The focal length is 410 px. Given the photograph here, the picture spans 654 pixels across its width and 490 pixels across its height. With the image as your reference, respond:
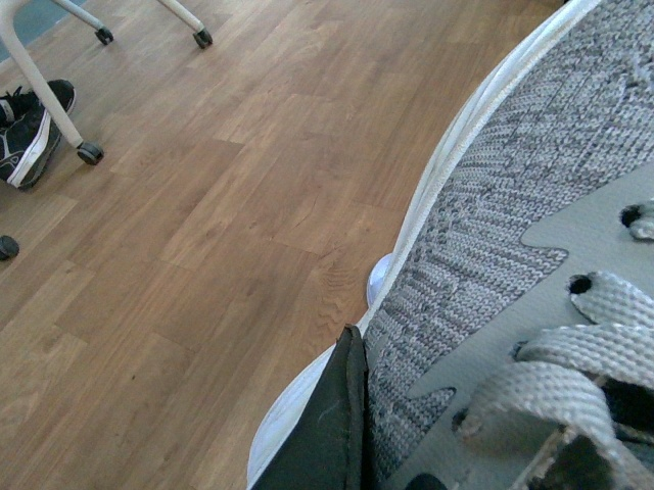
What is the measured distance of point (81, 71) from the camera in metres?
1.399

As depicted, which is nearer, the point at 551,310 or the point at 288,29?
the point at 551,310

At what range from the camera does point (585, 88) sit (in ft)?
0.275

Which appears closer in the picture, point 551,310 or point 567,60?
point 551,310

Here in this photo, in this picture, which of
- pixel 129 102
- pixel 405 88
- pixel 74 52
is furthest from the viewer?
pixel 74 52

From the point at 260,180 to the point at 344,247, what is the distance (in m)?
0.270

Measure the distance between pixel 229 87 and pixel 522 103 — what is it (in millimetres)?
1127

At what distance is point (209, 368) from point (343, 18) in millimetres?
1033

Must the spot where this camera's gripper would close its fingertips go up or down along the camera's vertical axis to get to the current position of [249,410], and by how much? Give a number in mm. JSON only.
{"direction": "down", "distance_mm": 209}

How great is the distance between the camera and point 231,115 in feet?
3.346

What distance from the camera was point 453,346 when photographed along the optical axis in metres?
0.070

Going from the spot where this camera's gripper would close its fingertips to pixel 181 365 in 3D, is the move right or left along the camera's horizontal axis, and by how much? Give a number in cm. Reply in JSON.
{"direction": "left", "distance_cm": 24.3}

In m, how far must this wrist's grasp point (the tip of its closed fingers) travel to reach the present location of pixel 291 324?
0.556

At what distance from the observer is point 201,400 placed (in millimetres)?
612

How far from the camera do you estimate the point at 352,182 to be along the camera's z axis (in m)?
0.786

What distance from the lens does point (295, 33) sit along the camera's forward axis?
1.189 metres

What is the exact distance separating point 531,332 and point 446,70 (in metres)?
0.966

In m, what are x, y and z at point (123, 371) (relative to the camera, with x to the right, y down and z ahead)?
(-0.342, 0.202, 0.681)

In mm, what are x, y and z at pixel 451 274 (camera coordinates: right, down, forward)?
(24, 4, 78)

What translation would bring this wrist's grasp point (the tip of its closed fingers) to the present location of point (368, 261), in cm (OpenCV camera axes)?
(6.0, -0.3, 57.6)

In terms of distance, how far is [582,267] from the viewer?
6.4 cm

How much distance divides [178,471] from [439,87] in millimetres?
860

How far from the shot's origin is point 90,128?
3.815 ft

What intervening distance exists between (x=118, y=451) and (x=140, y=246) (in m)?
0.397

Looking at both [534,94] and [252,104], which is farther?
[252,104]

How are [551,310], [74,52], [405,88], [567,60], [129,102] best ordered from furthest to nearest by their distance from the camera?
[74,52] > [129,102] > [405,88] > [567,60] > [551,310]

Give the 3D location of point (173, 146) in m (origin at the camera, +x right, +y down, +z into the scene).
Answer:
(-0.381, -0.260, 1.008)
